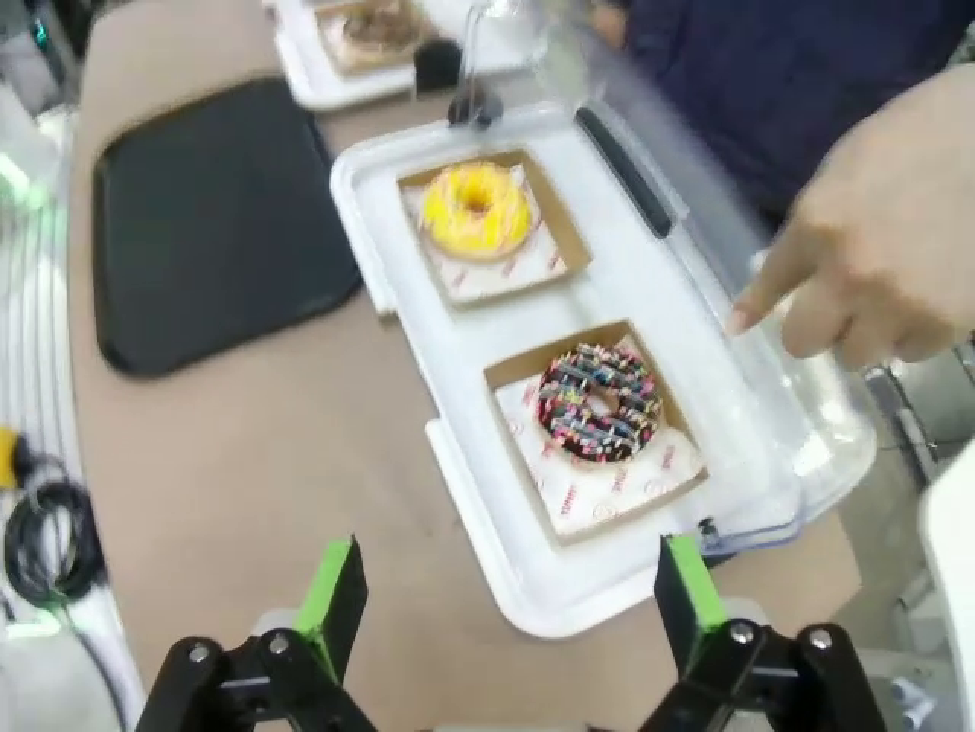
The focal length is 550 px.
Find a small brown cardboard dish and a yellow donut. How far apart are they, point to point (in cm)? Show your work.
Small brown cardboard dish: at (556, 224), depth ≈ 47.3 cm
Yellow donut: at (476, 206), depth ≈ 46.0 cm
Difference across the image ≈ 7.2 cm
Depth difference = 47.3 − 46.0 = 1.3 cm
Total distance = √(difference across the image² + depth difference²) = √(7.2² + 1.3²) = 7.3 cm
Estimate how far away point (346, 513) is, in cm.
38.7
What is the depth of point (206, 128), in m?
0.516
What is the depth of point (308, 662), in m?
0.087
